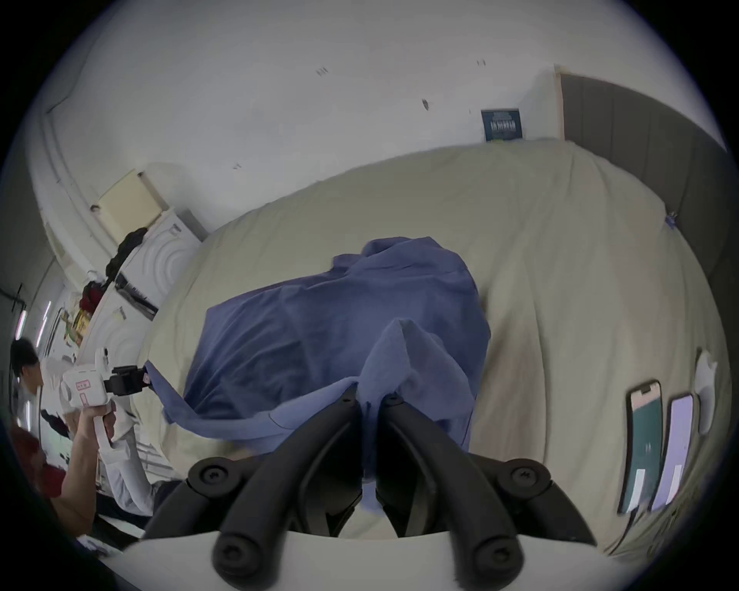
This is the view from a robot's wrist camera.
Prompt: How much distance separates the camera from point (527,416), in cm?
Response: 17.4

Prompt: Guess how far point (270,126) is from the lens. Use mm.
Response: 734

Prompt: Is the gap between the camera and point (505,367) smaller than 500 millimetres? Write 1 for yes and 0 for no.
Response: 1

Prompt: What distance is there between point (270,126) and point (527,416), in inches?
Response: 48.8

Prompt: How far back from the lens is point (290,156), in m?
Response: 0.864

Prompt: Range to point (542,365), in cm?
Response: 19.7

